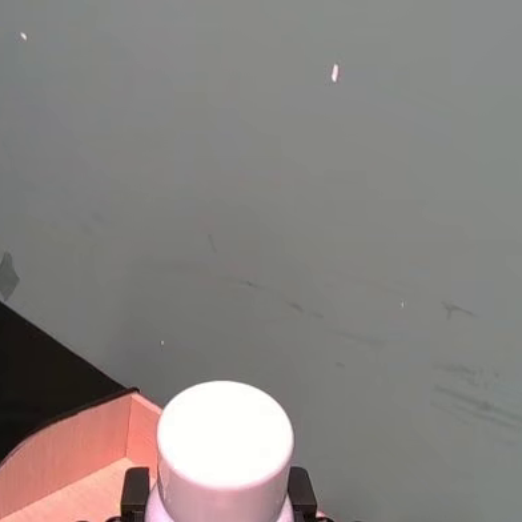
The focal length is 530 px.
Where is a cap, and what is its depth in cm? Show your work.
Location: (224, 433)
Endpoints: (159, 461), (289, 461)
Span in pixels = 289 - 159 = 130 px
Real span ≈ 3.1 cm
Distance from the camera = focal length × real span / span in pixels = 530 × 3.1 / 130 = 12.6 cm
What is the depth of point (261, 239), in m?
0.463
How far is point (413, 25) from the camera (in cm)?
34.2
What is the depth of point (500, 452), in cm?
36.3
